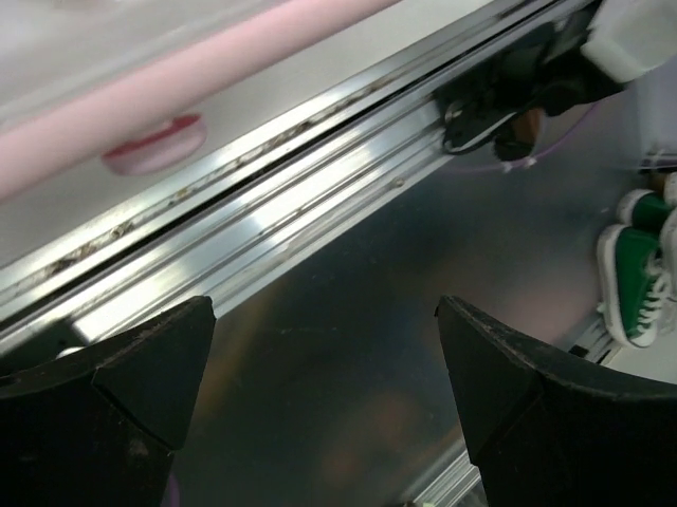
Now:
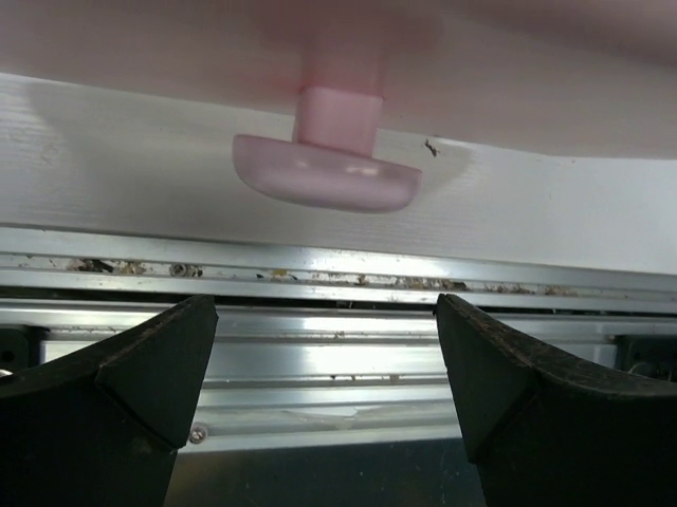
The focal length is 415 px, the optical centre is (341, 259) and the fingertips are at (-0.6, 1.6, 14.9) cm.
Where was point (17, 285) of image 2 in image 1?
[26, 305]
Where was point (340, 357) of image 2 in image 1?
[270, 211]
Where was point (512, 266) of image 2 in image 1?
[336, 88]
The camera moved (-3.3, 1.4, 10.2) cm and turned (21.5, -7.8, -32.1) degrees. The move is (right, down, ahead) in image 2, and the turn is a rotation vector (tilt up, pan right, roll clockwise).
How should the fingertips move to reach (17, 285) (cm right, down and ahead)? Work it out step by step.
In image 1: (26, 305)
Lens distortion: small
Without the rotation = (26, 305) rotated by (-21.5, 7.8, 32.1) degrees = (78, 296)
Shift in x = 78 - 17 = 61 px
Pixels from centre = 78 - 341 = -263 px
Depth = (focal length * move right - pixels from centre * move ahead) / shift = (415 * (-3.3) - (-263) * 10.2) / 61 = (-1369.5 - (-2682.6)) / 61 = 1313.1 / 61 = 21.5 cm
Right of the camera ~ -17.0 cm
Down from the camera ~ 1.4 cm
From the fingertips = (right, down, depth) - fingertips = (-17.0, 1.4, 21.5) - (-0.6, 1.6, 14.9) = (-16.4, -0.2, 6.6) cm
Between the fingers? no
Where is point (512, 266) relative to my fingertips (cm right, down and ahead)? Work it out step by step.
In image 1: (336, 88)
Lens distortion: small
Without the rotation = (336, 88) rotated by (-21.5, 7.8, 32.1) degrees = (435, 281)
Shift in x = 435 - 512 = -77 px
Pixels from centre = 435 - 341 = 94 px
Depth = (focal length * move right - pixels from centre * move ahead) / shift = (415 * (-3.3) - 94 * 10.2) / (-77) = (-1369.5 - 958.8) / (-77) = -2328.3 / (-77) = 30.2 cm
Right of the camera = (x - centre x) * depth / focal length = (512 - 341) * 30.2 / 415 = 12.4 cm
Down from the camera = (y - centre y) * depth / focal length = (266 - 259) * 30.2 / 415 = 0.5 cm
From the fingertips = (right, down, depth) - fingertips = (12.4, 0.5, 30.2) - (-0.6, 1.6, 14.9) = (13.0, -1.1, 15.3) cm
Between the fingers? no
